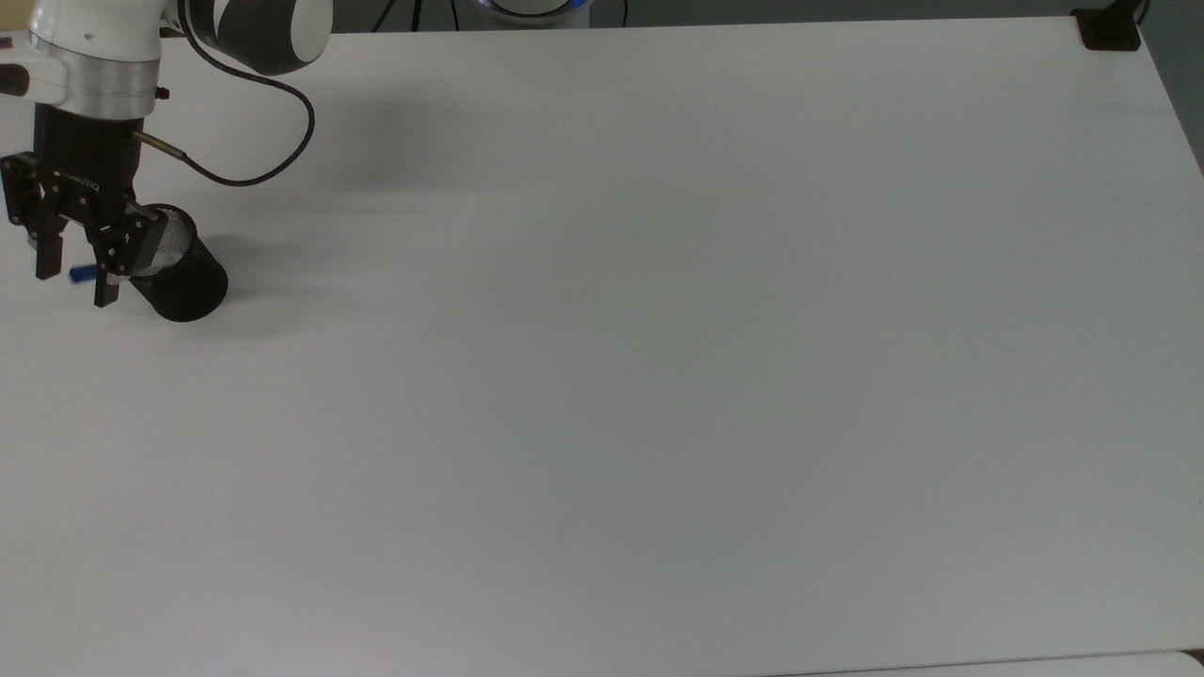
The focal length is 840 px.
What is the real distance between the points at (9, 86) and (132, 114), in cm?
7.7
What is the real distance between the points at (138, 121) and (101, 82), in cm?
6.3
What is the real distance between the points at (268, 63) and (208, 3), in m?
0.059
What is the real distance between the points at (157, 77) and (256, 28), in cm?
9.0
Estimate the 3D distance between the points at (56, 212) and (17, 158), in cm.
5.2
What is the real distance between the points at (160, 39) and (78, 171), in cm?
12.1
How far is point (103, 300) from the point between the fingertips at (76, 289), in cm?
3.4
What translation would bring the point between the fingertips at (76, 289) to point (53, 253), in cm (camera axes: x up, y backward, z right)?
3.1, 0.9, -1.5
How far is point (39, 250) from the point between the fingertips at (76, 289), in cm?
4.3
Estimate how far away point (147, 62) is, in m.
0.635
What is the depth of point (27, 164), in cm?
69.4
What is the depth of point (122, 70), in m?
0.621
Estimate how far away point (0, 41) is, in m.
0.608
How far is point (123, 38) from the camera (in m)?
0.612
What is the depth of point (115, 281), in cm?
72.3
